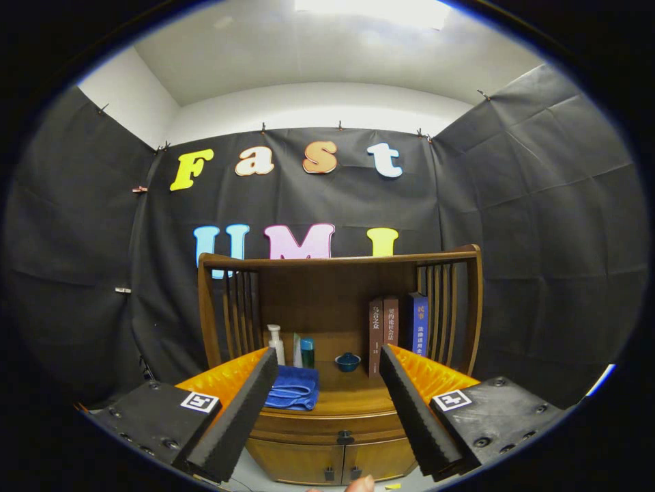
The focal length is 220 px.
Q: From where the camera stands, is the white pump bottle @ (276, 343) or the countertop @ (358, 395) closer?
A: countertop
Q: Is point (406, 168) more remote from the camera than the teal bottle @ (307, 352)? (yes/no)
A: Yes
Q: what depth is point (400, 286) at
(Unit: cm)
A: 70.3
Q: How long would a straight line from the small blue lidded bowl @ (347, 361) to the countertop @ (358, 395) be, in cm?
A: 15.1
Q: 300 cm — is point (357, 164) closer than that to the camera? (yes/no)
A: Yes
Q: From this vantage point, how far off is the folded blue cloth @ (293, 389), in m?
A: 0.389
